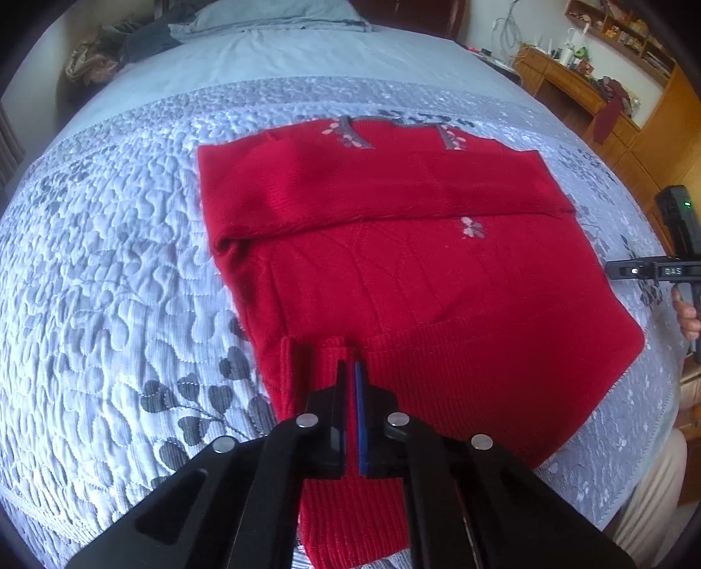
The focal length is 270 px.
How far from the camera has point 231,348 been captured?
5.97 inches

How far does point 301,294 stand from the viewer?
17.3 centimetres

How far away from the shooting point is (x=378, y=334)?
0.167 m

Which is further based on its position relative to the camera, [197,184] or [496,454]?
[197,184]

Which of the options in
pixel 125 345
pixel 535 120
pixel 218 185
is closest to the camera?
pixel 125 345

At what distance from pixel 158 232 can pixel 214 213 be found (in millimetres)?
59

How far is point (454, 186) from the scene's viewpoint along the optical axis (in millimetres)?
257

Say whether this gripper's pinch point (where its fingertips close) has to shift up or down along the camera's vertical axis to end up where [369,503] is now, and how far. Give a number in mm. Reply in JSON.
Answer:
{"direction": "down", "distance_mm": 69}

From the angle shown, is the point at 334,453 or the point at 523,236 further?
the point at 523,236

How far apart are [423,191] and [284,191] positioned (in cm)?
13.2

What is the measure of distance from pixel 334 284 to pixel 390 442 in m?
0.121

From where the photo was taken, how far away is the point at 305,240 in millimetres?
197

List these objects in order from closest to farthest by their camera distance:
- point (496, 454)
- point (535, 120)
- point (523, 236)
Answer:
point (496, 454) → point (523, 236) → point (535, 120)

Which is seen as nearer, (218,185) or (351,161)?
(218,185)

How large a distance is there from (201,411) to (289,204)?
0.547ft

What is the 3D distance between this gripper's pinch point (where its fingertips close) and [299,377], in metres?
0.031

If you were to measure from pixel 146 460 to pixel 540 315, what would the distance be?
0.313 meters

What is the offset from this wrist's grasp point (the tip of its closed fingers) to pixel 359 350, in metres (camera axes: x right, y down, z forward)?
(0.006, -0.003, 0.029)

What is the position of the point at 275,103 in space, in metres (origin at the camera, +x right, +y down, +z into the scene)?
(-0.115, -0.302, 0.324)

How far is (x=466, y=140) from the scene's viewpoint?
0.342 metres

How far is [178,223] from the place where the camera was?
19.6cm

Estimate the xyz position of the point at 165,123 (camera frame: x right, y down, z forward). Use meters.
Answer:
(-0.278, -0.264, 0.270)

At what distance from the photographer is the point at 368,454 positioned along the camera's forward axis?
0.071m

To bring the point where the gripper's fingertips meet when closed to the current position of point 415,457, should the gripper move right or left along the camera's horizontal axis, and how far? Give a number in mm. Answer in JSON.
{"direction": "right", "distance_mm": 18}

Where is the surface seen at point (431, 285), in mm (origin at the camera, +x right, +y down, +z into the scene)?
(60, -10, 193)

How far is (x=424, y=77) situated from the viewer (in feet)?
1.589

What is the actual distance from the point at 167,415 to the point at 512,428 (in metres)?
0.216
